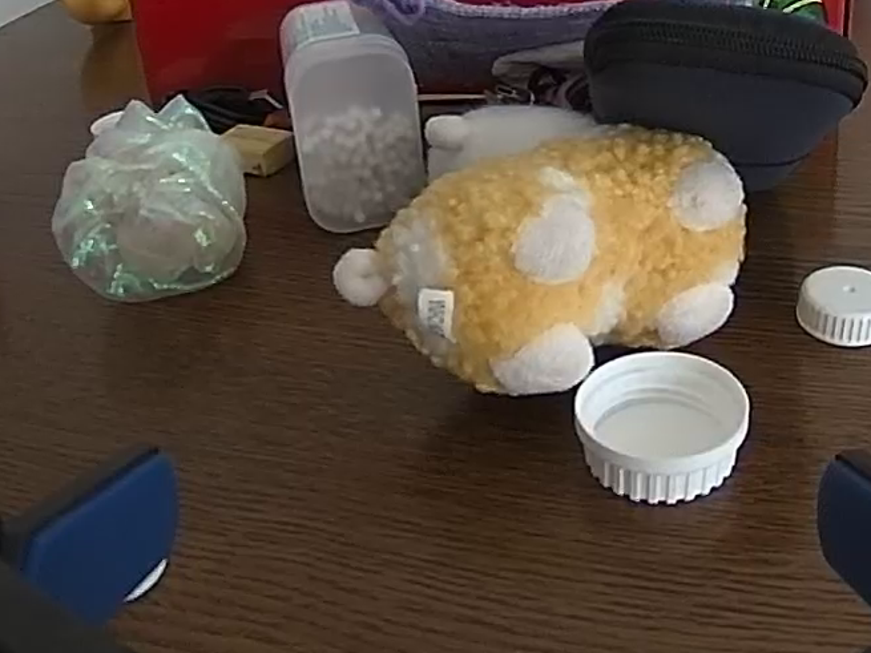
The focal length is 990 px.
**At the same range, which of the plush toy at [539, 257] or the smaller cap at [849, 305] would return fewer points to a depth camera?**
the smaller cap

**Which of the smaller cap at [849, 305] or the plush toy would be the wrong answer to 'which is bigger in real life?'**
the smaller cap

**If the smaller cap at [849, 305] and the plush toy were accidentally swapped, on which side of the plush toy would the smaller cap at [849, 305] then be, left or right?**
left

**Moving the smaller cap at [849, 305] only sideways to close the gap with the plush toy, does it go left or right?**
left

